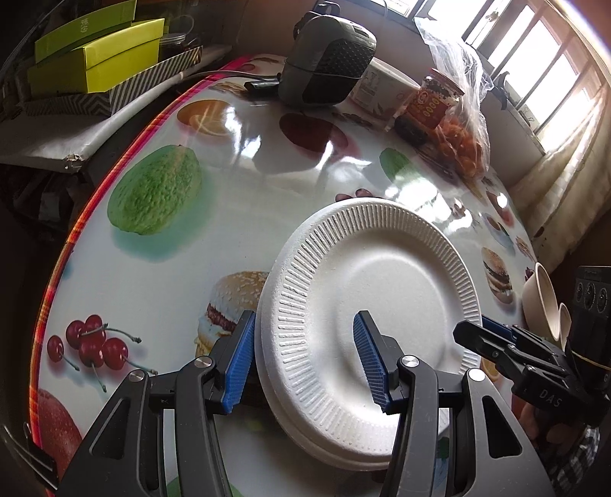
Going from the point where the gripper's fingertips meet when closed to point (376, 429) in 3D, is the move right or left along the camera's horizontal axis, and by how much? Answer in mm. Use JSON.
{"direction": "right", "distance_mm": 40}

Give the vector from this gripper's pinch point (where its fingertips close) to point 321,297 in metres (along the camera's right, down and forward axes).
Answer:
(0.010, -0.012, 0.001)

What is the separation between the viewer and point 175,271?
125 millimetres

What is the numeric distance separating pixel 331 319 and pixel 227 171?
136 mm

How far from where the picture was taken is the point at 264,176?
181mm

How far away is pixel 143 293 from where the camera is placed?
4.42 inches

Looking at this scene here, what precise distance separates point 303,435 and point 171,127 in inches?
10.27

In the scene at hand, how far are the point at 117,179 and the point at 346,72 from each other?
0.27m

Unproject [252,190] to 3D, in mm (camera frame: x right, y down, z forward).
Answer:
(-39, -51, 171)

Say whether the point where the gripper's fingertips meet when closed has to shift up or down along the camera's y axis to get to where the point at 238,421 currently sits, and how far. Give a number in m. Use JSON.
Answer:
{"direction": "down", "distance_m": 0.053}

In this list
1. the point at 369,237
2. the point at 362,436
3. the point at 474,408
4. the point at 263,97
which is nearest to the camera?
the point at 474,408

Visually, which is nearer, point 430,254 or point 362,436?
point 362,436

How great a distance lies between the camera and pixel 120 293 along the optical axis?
10.7 centimetres

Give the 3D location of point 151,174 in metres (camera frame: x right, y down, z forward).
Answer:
(-0.119, -0.065, 0.148)

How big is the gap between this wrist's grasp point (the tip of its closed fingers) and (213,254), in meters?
0.07

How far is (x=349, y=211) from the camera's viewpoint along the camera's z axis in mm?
151

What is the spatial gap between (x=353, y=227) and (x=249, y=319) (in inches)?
3.46

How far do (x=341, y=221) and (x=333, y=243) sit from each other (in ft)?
0.05

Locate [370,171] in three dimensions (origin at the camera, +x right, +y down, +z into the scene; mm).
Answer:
(71, -91, 234)

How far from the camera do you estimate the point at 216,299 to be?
0.13m

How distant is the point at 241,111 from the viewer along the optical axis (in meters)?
0.22

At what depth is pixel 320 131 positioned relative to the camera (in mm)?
242

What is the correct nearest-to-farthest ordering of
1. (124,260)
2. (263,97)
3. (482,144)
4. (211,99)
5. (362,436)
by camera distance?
(362,436) < (124,260) < (211,99) < (263,97) < (482,144)

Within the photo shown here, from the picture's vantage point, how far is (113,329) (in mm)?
96

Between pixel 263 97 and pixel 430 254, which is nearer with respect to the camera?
pixel 430 254

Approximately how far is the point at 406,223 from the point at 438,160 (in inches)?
10.74
